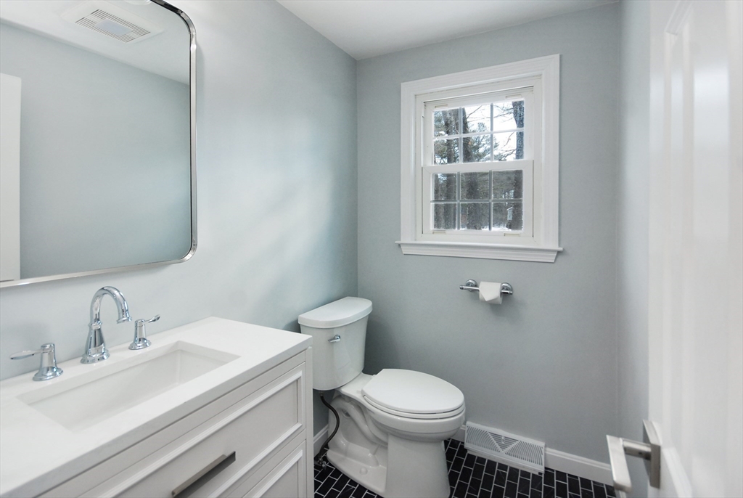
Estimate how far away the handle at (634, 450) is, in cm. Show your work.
Endpoints: (650, 421), (650, 486)
Real span ≈ 9.8 cm
Span in pixels = 486 - 421 = 65 px
Focal length ≈ 310 px
Depth = focal length × real span / span in pixels = 310 × 9.8 / 65 = 46.7 cm
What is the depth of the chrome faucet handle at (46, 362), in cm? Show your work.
Endpoints: (10, 359), (54, 344)
Real span ≈ 10.7 cm
Span in pixels = √((54 - 10)² + (359 - 344)²) = 46 px
Depth = focal length × real span / span in pixels = 310 × 10.7 / 46 = 72.1 cm
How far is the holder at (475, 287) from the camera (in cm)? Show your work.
Endpoints: (460, 285), (513, 290)
Real span ≈ 29.4 cm
Span in pixels = √((513 - 460)² + (290 - 285)²) = 53 px
Depth = focal length × real span / span in pixels = 310 × 29.4 / 53 = 172.0 cm
